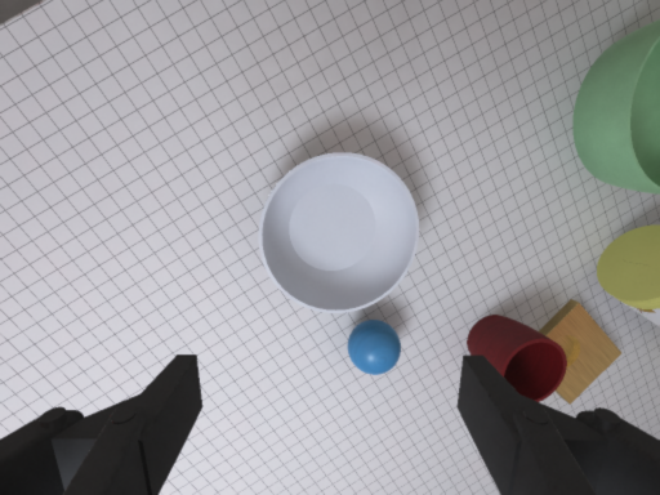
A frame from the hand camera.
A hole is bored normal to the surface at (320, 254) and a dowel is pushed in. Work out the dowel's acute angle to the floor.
90°

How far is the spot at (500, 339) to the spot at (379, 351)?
0.095 meters

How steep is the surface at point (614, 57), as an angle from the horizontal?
83°

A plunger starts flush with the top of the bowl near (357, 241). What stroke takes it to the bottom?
0.030 meters

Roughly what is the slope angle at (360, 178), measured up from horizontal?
41°

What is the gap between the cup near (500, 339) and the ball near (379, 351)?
0.066 meters

